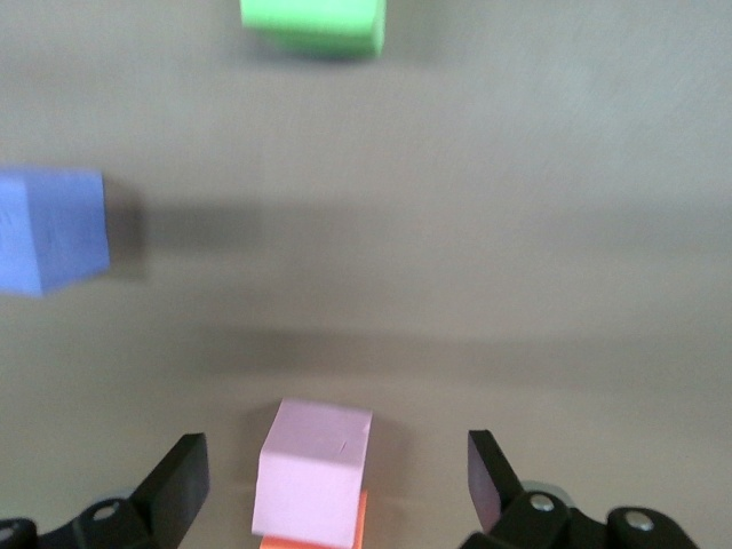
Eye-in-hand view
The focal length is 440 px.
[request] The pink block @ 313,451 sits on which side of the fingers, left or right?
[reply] left
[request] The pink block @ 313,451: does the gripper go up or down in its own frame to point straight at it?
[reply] down
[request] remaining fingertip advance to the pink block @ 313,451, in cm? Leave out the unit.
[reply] 8
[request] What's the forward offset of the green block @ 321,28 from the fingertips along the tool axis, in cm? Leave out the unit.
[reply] 6
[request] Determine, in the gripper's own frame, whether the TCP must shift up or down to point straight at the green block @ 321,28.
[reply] up
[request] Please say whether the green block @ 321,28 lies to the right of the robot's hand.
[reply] no
